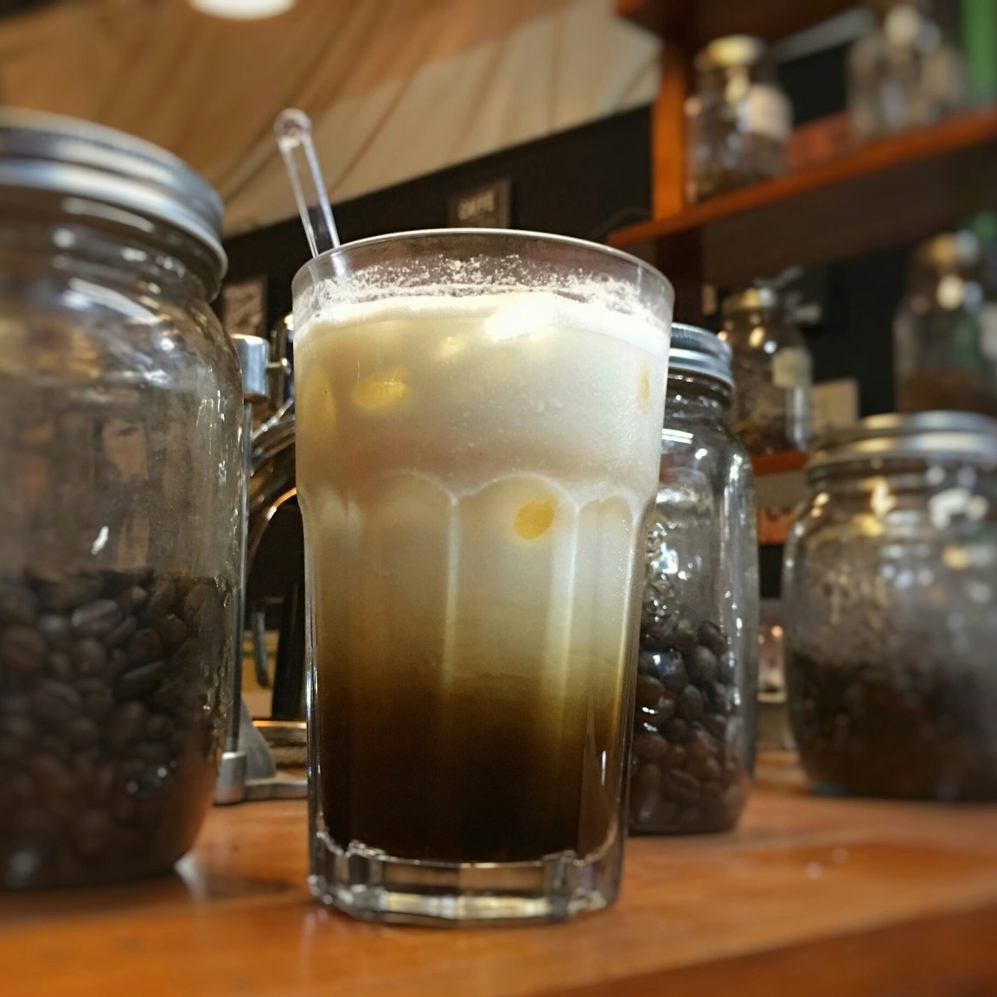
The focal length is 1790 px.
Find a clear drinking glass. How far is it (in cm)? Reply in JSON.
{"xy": [472, 564], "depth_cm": 39.7}
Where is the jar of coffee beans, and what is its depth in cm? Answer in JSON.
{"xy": [695, 610], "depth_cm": 52.3}
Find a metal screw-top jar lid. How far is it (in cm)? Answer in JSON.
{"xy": [41, 166], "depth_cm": 37.3}
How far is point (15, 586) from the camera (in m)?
0.366
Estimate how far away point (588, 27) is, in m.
0.675
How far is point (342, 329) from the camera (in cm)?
40.5
